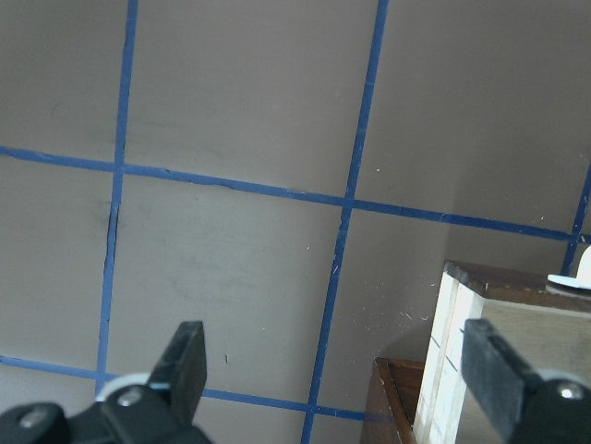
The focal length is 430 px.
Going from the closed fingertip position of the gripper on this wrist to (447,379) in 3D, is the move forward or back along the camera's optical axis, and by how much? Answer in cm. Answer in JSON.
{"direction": "forward", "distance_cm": 14.2}

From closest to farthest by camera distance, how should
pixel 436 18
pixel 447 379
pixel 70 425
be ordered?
1. pixel 70 425
2. pixel 447 379
3. pixel 436 18

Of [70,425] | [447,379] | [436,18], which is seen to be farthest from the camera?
[436,18]

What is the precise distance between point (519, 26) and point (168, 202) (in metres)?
0.385

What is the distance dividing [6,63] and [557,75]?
0.540m

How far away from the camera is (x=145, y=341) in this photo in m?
0.468

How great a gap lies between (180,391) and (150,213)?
1.163 ft

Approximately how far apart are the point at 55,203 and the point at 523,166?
0.478 metres

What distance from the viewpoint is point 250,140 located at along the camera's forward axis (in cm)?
43.2

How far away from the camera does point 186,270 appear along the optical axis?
0.454 meters

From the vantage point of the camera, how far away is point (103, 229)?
0.448 metres

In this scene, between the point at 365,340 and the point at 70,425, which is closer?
the point at 70,425

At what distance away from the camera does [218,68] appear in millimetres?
420

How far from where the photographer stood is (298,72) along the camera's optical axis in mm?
420

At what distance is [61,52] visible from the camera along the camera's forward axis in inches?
16.51

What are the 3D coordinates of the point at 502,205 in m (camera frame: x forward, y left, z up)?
(0.440, -0.204, 0.016)

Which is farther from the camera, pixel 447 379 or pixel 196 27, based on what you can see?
pixel 196 27

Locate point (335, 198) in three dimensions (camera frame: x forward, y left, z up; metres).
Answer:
(0.440, -0.033, 0.023)

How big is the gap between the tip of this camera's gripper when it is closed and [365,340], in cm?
32.4

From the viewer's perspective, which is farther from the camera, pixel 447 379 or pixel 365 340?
pixel 365 340

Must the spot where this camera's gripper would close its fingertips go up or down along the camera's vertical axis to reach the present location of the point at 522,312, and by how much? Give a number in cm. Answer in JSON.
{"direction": "down", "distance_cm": 3.1}

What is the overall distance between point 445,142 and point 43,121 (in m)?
0.402

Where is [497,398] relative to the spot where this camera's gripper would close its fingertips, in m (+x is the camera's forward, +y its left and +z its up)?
(-0.043, -0.041, -0.009)

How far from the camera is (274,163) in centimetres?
43.5

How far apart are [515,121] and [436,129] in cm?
7.9

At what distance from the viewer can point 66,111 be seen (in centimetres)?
42.9

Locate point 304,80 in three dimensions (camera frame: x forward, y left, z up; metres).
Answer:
(0.422, -0.001, 0.137)
